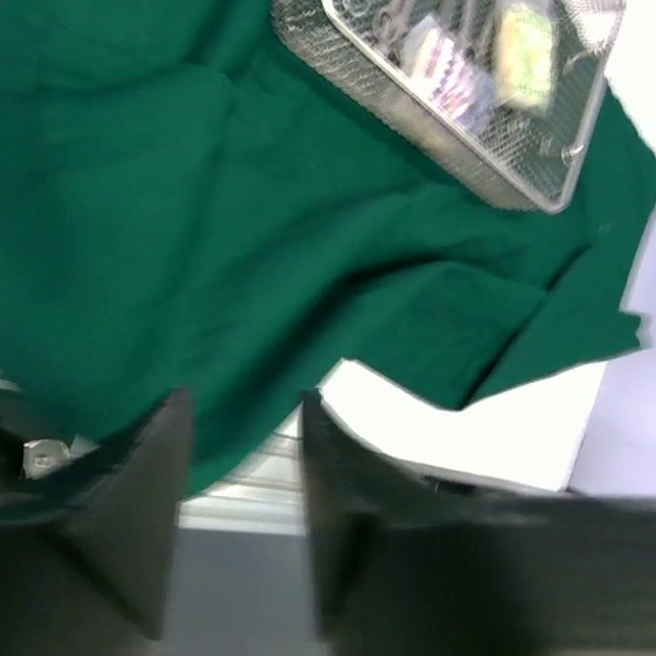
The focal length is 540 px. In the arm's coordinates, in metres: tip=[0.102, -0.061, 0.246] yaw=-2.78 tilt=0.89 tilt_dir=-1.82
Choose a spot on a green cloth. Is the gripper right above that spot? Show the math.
Green cloth: at (131, 192)
Spot straight below the gripper: (52, 304)
Error right in the image: about 0.055 m
Error up in the image: about 0.069 m
Image right, in the arm's axes = (cos(yaw), sin(yaw)) = (cos(-2.78), sin(-2.78)) = (-0.935, -0.354)
Image up, in the arm's axes = (-sin(yaw), cos(yaw)) = (0.354, -0.935)
Move = error right * image right + error up * image up = 0.055 * (-0.935, -0.354) + 0.069 * (0.354, -0.935) = (-0.027, -0.084) m
Target = tip + move = (0.102, -0.061) + (-0.027, -0.084) = (0.075, -0.145) m
Distance to move = sqrt((-0.027)^2 + (-0.084)^2) = 0.088 m
Lined up (within 0.02 m)? 0.088 >= 0.02, so no
